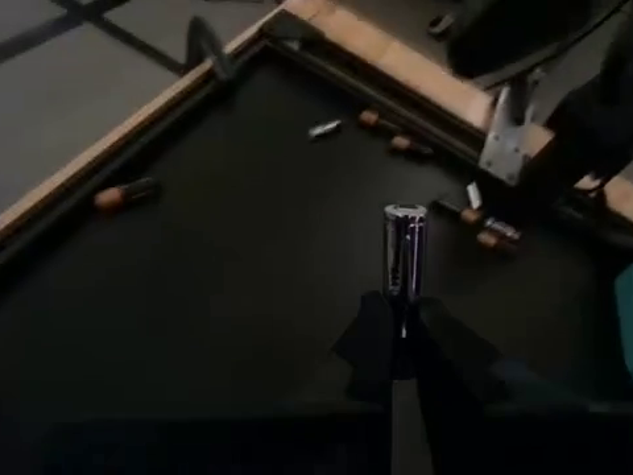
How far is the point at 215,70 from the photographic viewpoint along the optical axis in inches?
17.41

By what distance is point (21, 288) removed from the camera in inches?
12.21

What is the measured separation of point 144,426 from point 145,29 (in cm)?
200.7

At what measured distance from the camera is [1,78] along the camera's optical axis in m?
1.440

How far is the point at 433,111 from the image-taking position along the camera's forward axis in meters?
0.518

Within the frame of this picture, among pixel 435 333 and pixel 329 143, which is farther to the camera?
pixel 329 143

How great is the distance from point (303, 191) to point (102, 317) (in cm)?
20.0

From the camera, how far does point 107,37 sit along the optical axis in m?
1.662

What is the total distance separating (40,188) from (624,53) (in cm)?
37.2

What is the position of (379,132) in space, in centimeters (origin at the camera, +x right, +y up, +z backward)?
(7.3, 12.1, -49.1)

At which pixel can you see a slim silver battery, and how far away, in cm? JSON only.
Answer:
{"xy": [405, 244], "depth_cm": 9.6}

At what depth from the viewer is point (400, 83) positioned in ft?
1.728

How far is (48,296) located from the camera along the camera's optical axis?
311mm

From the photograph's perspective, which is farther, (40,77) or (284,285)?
(40,77)

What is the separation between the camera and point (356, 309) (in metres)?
0.364

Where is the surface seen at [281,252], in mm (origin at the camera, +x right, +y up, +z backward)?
(-29, -13, -375)

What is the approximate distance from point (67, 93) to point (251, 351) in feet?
4.882

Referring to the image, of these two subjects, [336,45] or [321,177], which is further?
[336,45]
